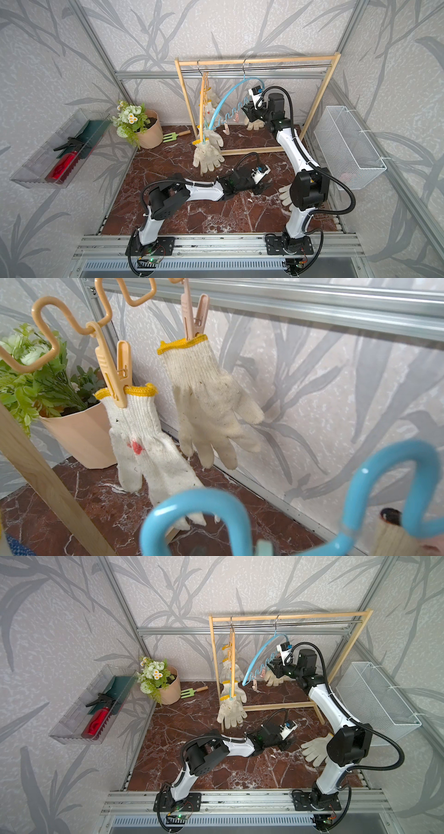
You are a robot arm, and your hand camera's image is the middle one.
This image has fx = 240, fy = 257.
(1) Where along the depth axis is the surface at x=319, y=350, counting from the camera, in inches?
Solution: about 12.4 inches
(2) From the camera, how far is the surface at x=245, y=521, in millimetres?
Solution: about 74 millimetres
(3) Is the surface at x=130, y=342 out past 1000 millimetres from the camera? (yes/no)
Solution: no
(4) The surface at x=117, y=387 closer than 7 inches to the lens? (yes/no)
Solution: no
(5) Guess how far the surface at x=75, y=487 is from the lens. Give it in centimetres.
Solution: about 61.2 centimetres
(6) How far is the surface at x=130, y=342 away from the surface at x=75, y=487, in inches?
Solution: about 15.1 inches
